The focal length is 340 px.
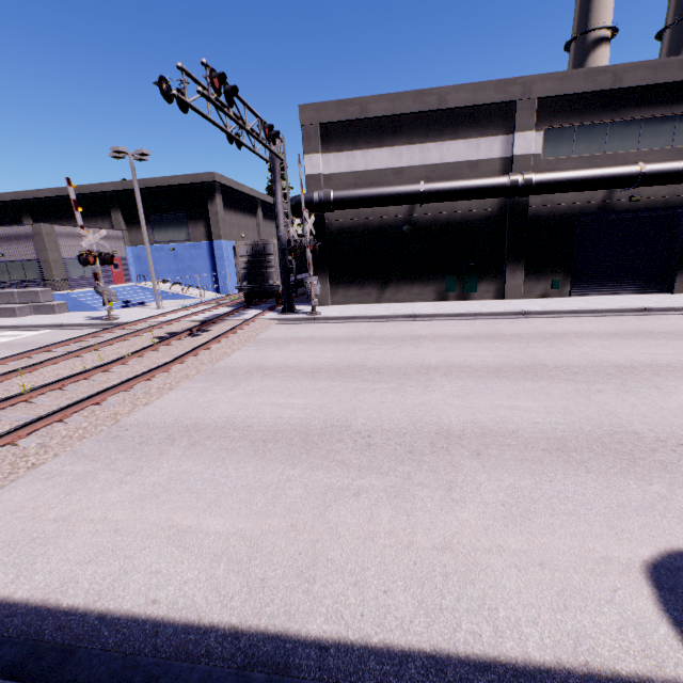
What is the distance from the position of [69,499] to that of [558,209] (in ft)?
73.1

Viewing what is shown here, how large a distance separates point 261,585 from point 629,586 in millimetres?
3600

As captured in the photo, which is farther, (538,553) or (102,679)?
(538,553)

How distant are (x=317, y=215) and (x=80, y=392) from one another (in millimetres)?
14818

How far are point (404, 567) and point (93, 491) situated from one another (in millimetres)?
4664

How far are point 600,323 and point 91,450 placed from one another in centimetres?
1700

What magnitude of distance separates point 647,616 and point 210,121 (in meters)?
15.2

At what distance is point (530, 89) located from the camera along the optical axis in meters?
16.7

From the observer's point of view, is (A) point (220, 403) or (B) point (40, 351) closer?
(A) point (220, 403)

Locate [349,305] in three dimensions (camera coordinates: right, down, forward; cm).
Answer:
(48, -215, 2056)

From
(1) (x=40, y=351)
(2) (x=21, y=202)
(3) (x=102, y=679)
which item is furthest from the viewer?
(2) (x=21, y=202)

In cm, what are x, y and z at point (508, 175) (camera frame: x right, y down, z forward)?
(829, -824, 1695)

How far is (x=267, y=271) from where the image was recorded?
68.5 feet

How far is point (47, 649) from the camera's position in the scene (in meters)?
2.96

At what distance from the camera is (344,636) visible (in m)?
3.00

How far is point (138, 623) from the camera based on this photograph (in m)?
3.20

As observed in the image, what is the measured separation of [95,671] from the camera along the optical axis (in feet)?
9.11

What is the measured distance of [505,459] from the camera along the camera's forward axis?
5359 mm

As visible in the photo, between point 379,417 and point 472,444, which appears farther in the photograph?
point 379,417

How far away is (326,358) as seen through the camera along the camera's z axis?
11211 mm

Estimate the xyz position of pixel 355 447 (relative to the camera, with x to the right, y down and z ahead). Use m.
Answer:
(0.25, 1.84, 5.91)

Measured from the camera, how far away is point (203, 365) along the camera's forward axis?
36.0 feet

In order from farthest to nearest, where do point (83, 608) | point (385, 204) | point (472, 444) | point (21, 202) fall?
point (21, 202) → point (385, 204) → point (472, 444) → point (83, 608)
